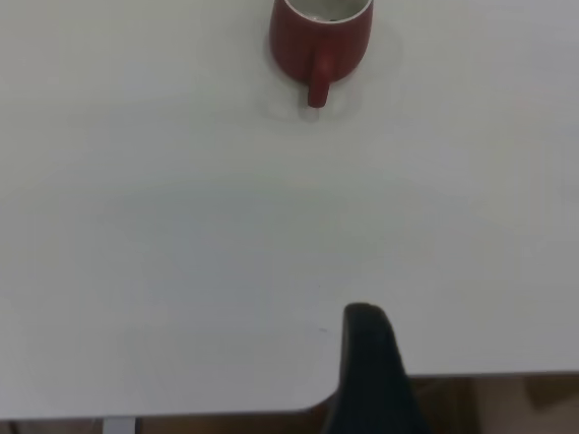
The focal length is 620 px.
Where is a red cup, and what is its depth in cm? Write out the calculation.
Location: (321, 28)
Endpoints: (270, 21), (367, 40)
Size in pixels = sqrt((367 - 270)^2 + (40 - 21)^2) = 99 px
Physical size ≈ 8.9 cm
Distance = focal length * physical size / size in pixels = 620 * 8.9 / 99 = 55.7 cm
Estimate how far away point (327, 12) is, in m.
0.571
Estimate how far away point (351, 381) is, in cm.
10.2
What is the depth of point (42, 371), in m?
0.485
